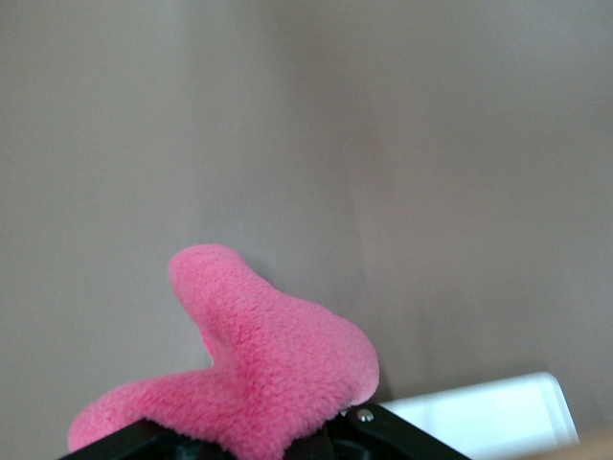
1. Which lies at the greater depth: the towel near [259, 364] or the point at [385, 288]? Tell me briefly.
Probably the point at [385, 288].
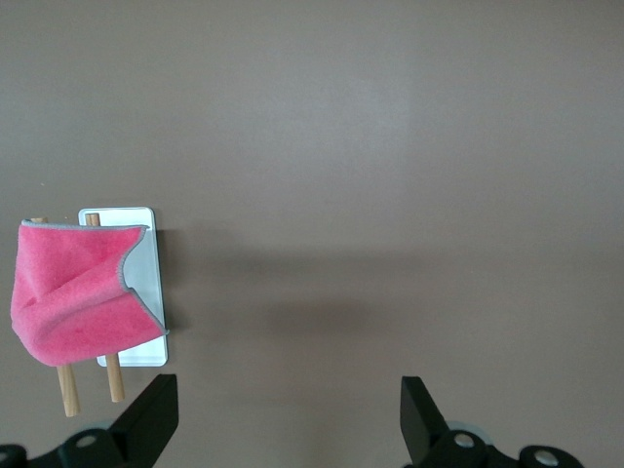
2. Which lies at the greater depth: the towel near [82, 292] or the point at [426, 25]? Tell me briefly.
Probably the point at [426, 25].
